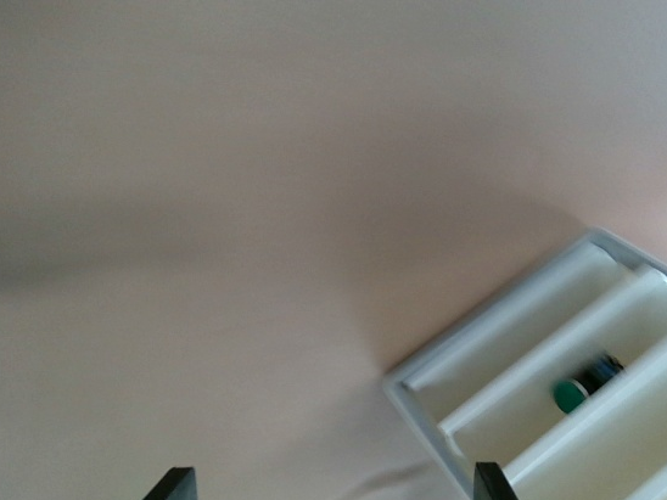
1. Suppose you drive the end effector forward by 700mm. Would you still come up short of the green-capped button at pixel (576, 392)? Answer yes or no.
No
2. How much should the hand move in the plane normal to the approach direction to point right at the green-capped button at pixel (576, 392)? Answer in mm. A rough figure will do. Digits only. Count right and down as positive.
221, 61
